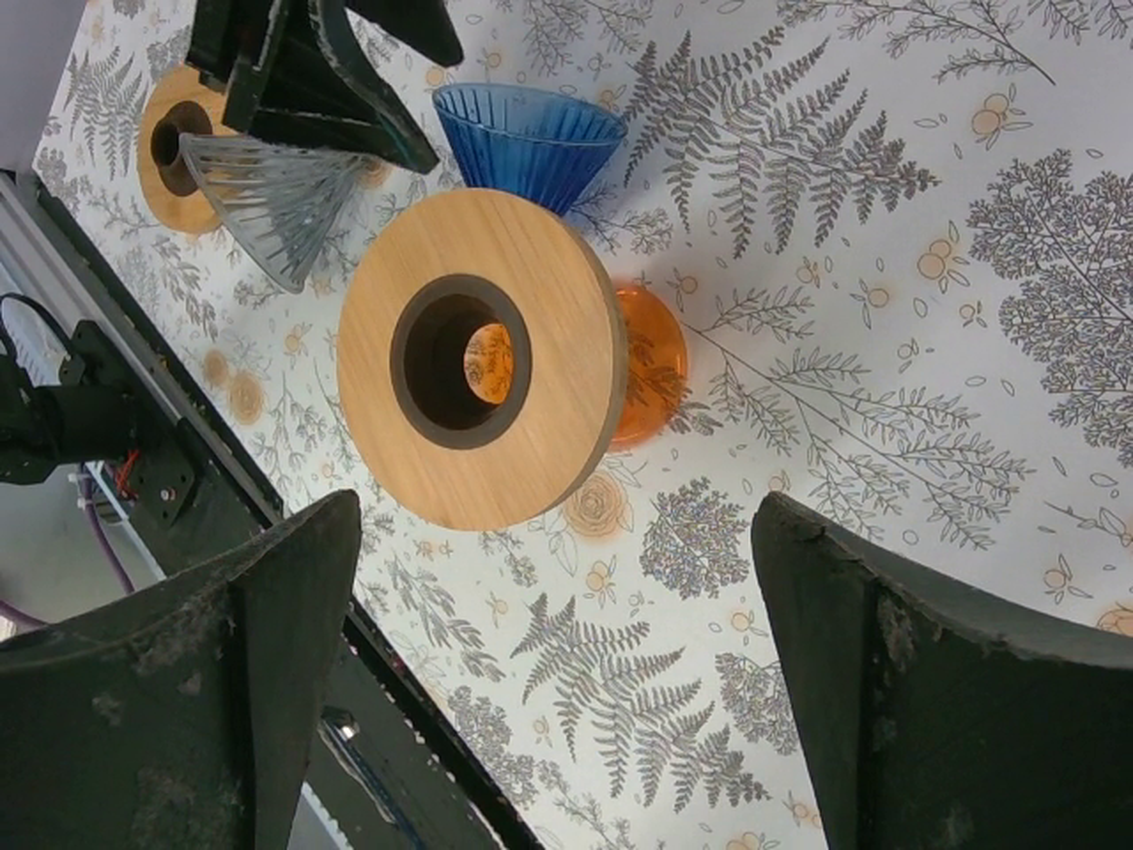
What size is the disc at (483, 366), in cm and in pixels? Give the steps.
True size ≈ 11.7 cm
Endpoints: (483, 190), (483, 530)
Size in the image = 530 - 190 = 340 px
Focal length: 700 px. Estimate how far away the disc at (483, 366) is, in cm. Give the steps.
Depth = focal length · true size / size in the image = 700 · 11.7 / 340 = 24.1 cm
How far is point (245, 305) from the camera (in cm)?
50.7
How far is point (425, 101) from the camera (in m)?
0.417
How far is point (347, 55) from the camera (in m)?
0.244
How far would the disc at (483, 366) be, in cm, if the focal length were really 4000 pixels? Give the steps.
Depth = focal length · true size / size in the image = 4000 · 11.7 / 340 = 137.6 cm
